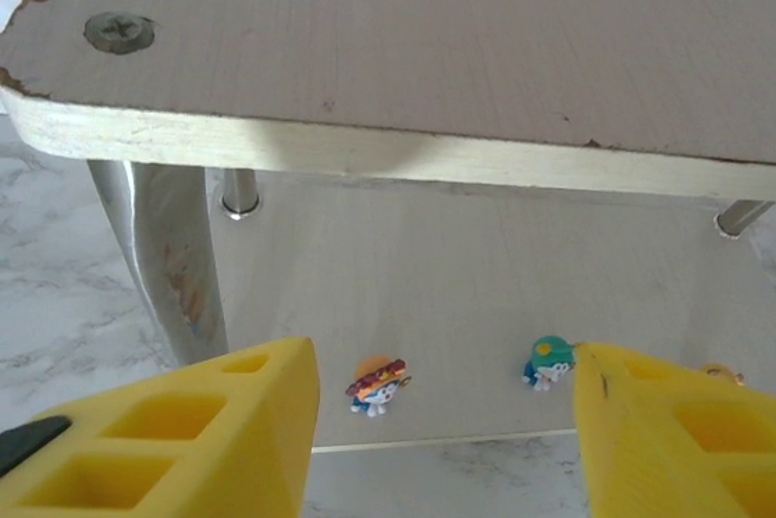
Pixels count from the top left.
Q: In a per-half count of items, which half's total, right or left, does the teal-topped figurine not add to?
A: left
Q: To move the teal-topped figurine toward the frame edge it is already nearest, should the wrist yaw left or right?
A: left
